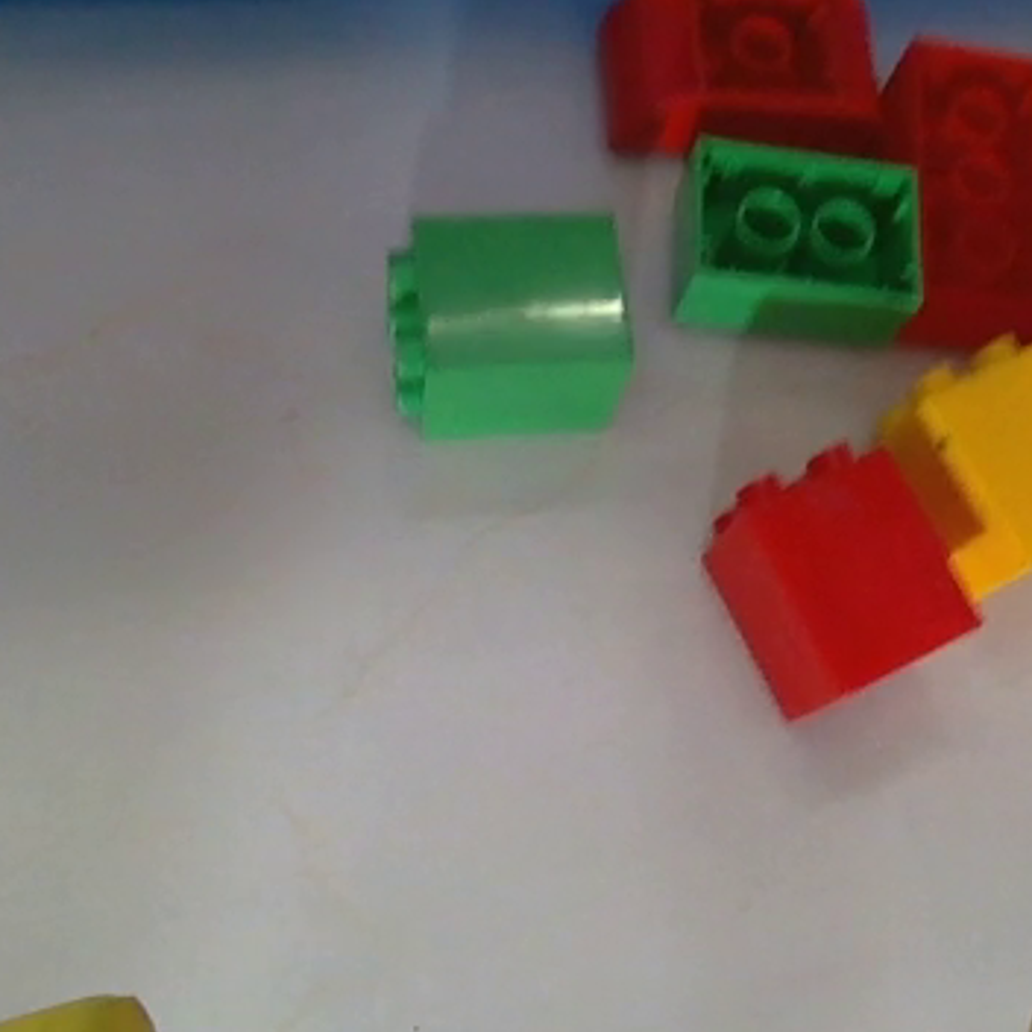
1. Can I get the width of the green brick? Give it in millimeters.
The width of the green brick is 44 millimeters.
2. Could you estimate how far the green brick is from the camera? Give it in millimeters.
The green brick sits 208 millimeters from the camera.
